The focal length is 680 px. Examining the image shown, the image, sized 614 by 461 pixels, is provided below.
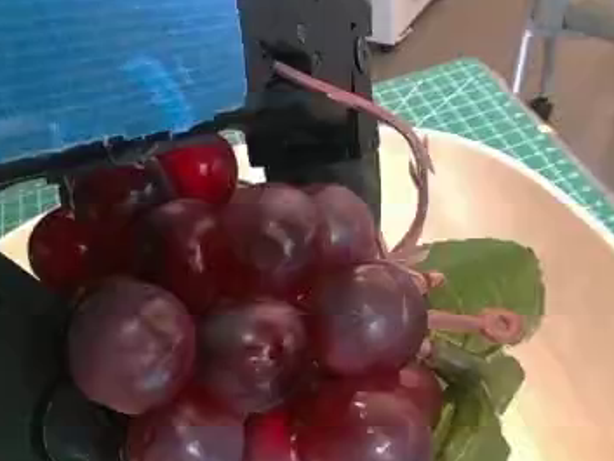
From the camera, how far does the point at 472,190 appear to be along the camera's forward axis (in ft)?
0.83

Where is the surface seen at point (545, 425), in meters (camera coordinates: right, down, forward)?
(0.079, 0.065, 0.230)

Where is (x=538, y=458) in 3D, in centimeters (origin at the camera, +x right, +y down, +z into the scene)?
(7.5, 7.5, 22.5)

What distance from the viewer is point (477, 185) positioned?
0.25 metres

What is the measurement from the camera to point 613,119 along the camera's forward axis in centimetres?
155.5

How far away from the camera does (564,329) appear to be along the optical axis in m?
0.23

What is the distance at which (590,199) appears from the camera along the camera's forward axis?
12.10 inches

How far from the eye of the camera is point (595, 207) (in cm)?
30.2

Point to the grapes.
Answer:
[240, 366]

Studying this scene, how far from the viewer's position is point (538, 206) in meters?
0.24

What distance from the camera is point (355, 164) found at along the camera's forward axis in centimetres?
15.5
